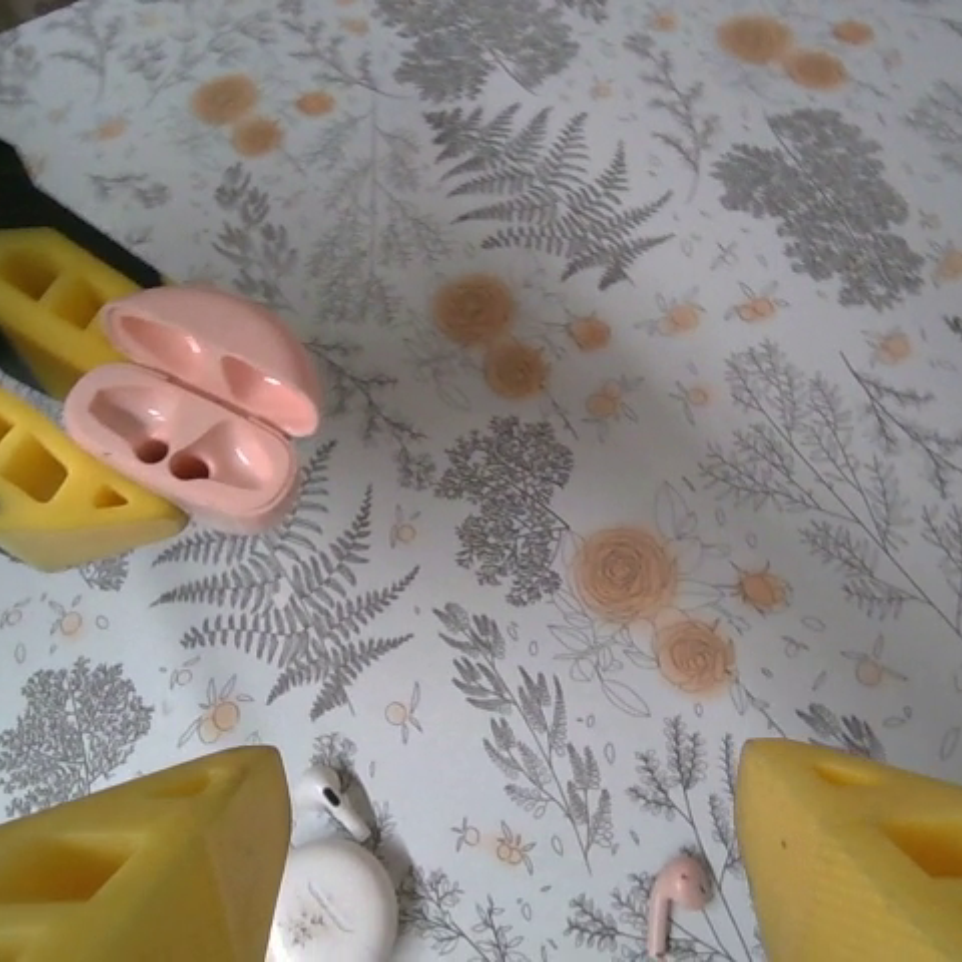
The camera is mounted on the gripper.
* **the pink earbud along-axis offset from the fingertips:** 4.3 inches
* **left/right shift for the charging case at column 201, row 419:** Left 2.5 inches
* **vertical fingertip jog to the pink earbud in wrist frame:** Down 6.4 inches
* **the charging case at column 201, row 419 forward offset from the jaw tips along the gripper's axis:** 3.2 inches
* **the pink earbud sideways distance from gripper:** Right 2.4 inches
